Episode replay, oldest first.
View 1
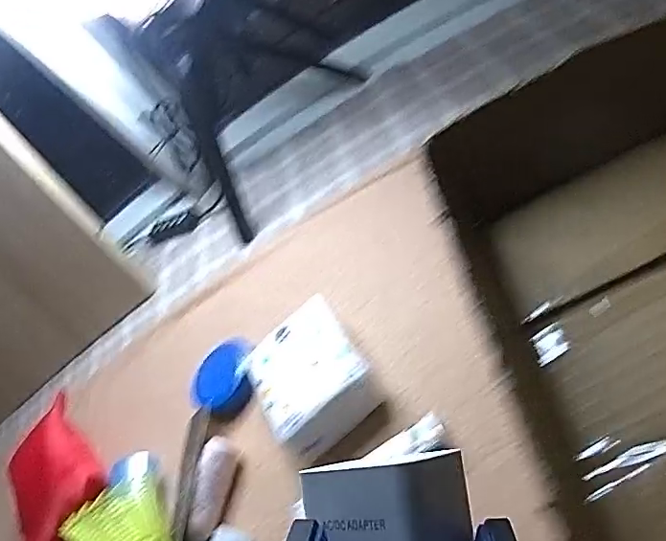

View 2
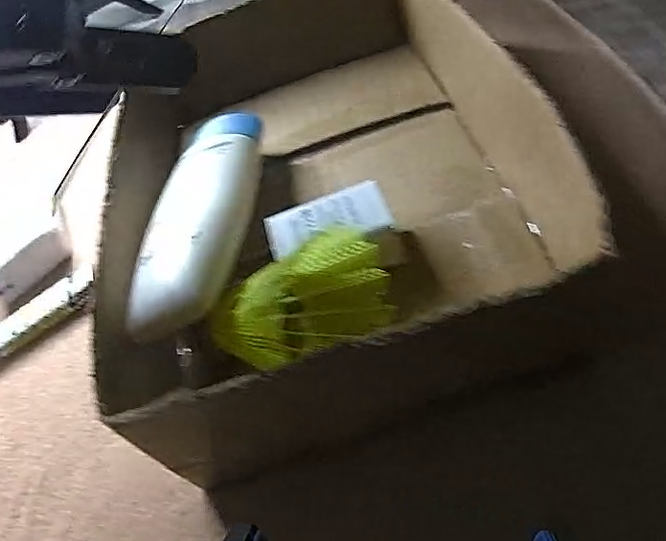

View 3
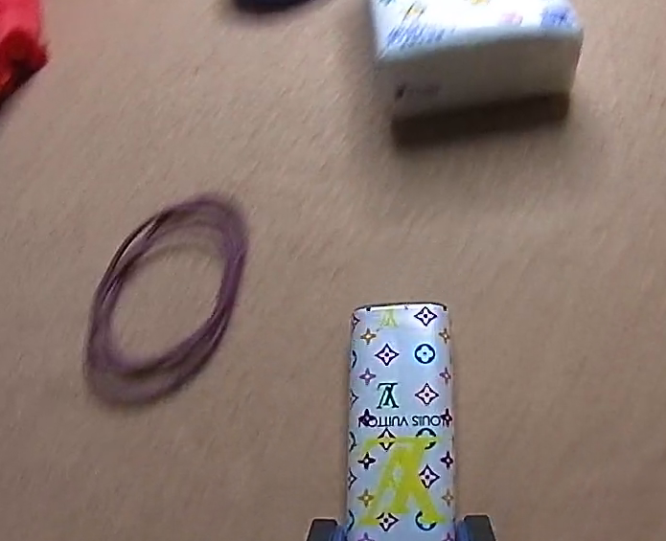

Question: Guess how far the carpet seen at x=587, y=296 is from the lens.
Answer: Depth: 128 mm.

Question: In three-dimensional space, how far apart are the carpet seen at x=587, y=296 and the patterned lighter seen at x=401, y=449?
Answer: Approximately 57 mm.

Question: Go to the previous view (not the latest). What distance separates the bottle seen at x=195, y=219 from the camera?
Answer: It's 227 mm away.

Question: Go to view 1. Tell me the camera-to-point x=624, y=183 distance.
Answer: The camera is 263 mm from point x=624, y=183.

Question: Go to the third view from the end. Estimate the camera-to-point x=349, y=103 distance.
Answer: About 500 mm from the camera.

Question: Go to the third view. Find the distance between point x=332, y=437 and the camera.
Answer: 130 mm, roughly.

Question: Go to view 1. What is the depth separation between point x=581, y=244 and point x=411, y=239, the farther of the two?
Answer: My estimate is 82 mm.

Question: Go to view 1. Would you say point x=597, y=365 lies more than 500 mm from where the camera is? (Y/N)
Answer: N.

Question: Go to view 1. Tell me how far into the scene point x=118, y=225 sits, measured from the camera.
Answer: That's 614 mm.

